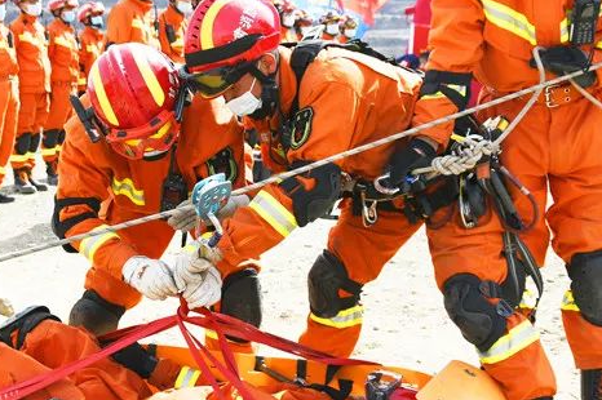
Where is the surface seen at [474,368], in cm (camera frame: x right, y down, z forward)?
(65, 64, 374)

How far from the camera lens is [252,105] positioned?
156 inches

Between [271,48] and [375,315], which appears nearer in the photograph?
[271,48]

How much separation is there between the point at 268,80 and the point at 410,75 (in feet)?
2.61

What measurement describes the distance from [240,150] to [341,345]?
106 cm

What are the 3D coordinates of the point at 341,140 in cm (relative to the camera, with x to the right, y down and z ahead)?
(16, -24, 379)

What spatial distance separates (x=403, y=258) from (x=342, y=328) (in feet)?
11.3

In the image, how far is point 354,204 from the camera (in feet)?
14.4

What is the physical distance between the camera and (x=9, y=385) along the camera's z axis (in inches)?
147

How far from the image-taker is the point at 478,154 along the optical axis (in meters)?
3.87

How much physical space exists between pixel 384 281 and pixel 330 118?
138 inches

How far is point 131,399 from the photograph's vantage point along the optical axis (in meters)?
3.88

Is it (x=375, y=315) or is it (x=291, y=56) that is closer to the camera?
(x=291, y=56)

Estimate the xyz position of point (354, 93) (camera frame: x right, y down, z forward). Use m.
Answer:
(0.21, -0.43, 3.87)

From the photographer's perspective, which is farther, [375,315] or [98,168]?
[375,315]

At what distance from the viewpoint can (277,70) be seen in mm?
3975

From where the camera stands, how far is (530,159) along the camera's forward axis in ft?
13.5

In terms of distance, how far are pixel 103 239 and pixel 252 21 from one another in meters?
1.19

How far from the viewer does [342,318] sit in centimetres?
454

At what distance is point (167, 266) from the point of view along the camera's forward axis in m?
3.89

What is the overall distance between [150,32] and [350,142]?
819 centimetres
